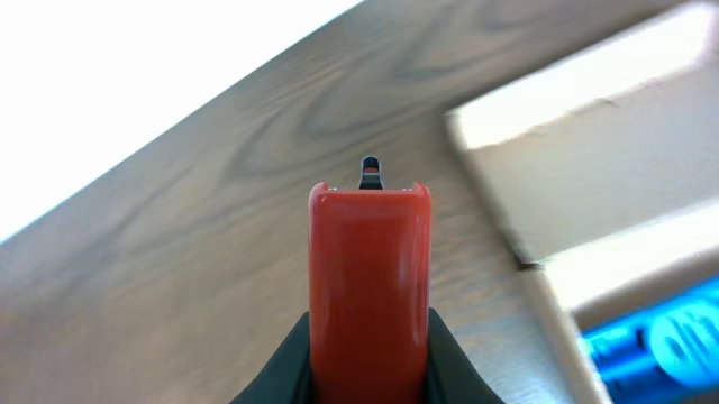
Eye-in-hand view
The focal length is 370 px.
closer to camera: point (79, 248) or point (273, 297)?

point (273, 297)

what is distance of point (522, 137) to the camera
A rough figure will do.

about 12 inches

How far does point (522, 137) sit from point (608, 40)? A rough figure will do.

about 5 inches

Range to point (274, 85)? A rough figure will do.

about 16 inches

depth from camera for point (608, 40)
A rough figure will do.

about 12 inches

